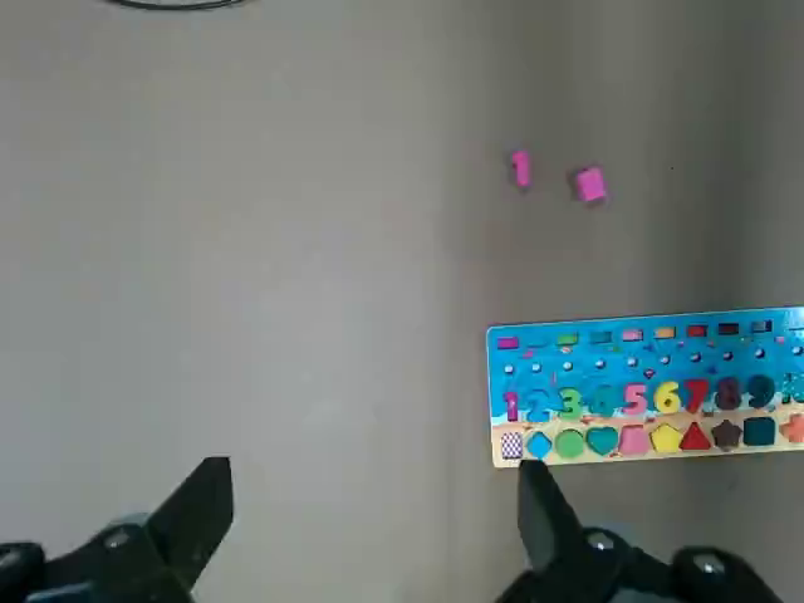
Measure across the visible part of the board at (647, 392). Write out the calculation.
True size ≈ 17.7 cm
Endpoints: (643, 317), (652, 457)
Size in the image = sqrt((652 - 643)^2 + (457 - 317)^2) = 140 px
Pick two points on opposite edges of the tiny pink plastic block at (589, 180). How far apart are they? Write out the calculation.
True size ≈ 3.6 cm
Endpoints: (587, 169), (593, 201)
Size in the image = sqrt((593 - 587)^2 + (201 - 169)^2) = 33 px
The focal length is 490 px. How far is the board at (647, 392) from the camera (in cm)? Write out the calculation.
Depth = focal length * true size / size in the image = 490 * 17.7 / 140 = 62.0 cm
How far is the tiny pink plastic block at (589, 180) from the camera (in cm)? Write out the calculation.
Depth = focal length * true size / size in the image = 490 * 3.6 / 33 = 53.5 cm
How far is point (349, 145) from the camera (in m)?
0.558
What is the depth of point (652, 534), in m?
0.616
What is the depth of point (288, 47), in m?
0.544
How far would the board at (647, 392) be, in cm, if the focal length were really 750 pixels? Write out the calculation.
Depth = focal length * true size / size in the image = 750 * 17.7 / 140 = 94.8 cm
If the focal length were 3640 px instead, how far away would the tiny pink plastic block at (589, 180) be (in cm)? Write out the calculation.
Depth = focal length * true size / size in the image = 3640 * 3.6 / 33 = 397.1 cm
